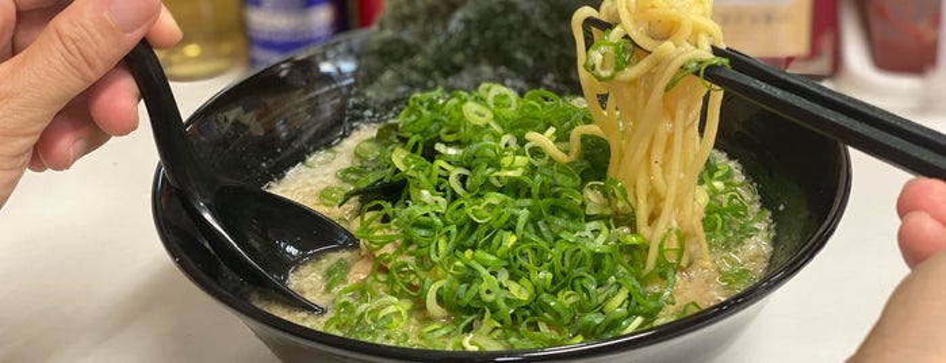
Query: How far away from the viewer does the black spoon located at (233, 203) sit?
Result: Around 0.480 m
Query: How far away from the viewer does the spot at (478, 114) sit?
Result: Around 0.526 m
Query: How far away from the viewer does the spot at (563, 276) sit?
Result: Around 0.451 m
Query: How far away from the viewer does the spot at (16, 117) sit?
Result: Around 0.449 m
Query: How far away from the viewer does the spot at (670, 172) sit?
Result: Around 0.464 m
